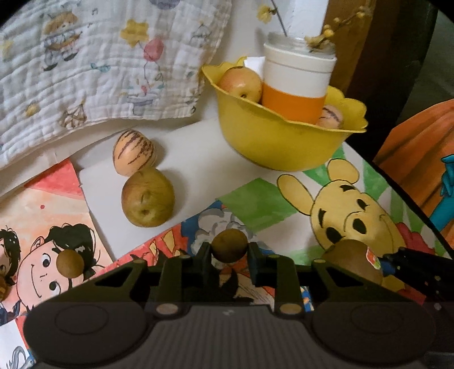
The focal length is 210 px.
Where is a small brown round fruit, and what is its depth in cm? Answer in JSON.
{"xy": [229, 246], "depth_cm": 13.7}
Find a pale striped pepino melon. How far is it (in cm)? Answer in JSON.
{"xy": [134, 151], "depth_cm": 20.4}
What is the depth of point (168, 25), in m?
0.155
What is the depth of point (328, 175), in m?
0.280
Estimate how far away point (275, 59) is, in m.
0.182
